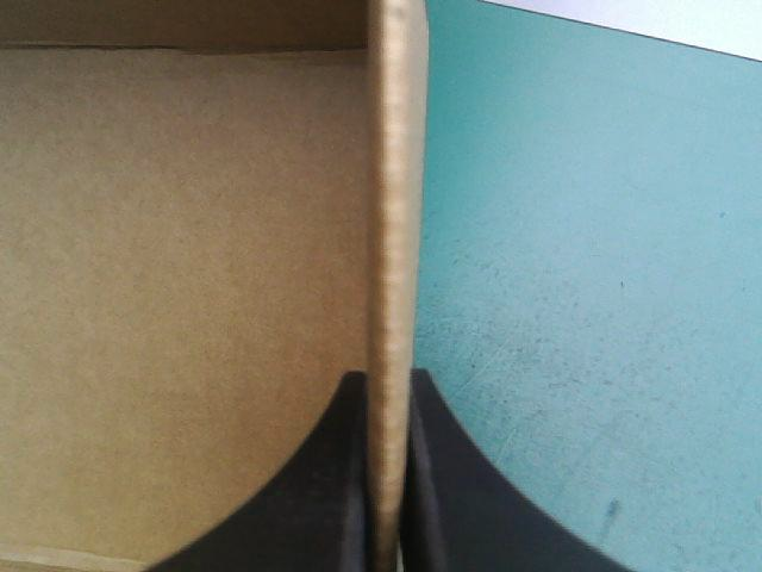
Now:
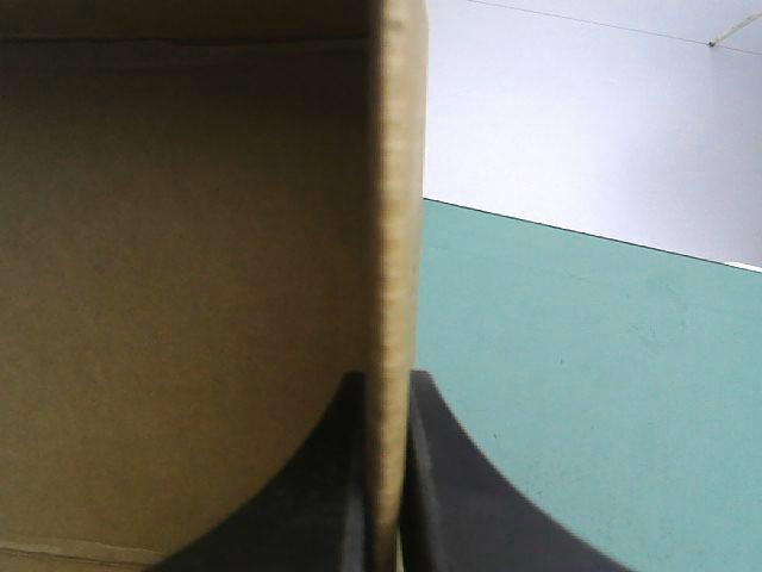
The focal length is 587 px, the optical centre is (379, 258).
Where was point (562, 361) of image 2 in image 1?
[714, 211]
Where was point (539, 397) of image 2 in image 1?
[676, 247]
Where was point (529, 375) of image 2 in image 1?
[668, 223]
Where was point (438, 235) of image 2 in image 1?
[589, 60]
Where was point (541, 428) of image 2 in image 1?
[670, 279]
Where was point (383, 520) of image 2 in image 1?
on the gripper
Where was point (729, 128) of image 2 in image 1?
out of view
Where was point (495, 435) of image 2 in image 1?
[613, 280]
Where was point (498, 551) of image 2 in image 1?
on the gripper
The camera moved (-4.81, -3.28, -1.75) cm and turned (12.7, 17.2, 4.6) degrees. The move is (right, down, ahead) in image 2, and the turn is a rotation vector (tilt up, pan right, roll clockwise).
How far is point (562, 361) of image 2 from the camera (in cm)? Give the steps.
Same point in image 1: (714, 211)
Lens distortion: small
With the camera's turn undone = (714, 211) rotated by (-12.7, -17.2, -4.6) degrees = (510, 323)
Disparity in x = 510 - 562 = -52 px
Pixels from centre = 510 - 379 = 131 px
Depth = (focal length * move right - pixels from centre * move ahead) / disparity = (587 * (-4.81) - 131 * (-1.75)) / (-52) = (-2823.47 - (-229.25)) / (-52) = -2594.22 / (-52) = 49.9 cm
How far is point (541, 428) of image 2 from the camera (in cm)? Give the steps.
Same point in image 1: (670, 279)
Lens distortion: small
With the camera's turn undone = (670, 279) rotated by (-12.7, -17.2, -4.6) degrees = (484, 389)
Disparity in x = 484 - 541 = -57 px
Pixels from centre = 484 - 379 = 105 px
Depth = (focal length * move right - pixels from centre * move ahead) / disparity = (587 * (-4.81) - 105 * (-1.75)) / (-57) = (-2823.47 - (-183.75)) / (-57) = -2639.72 / (-57) = 46.3 cm
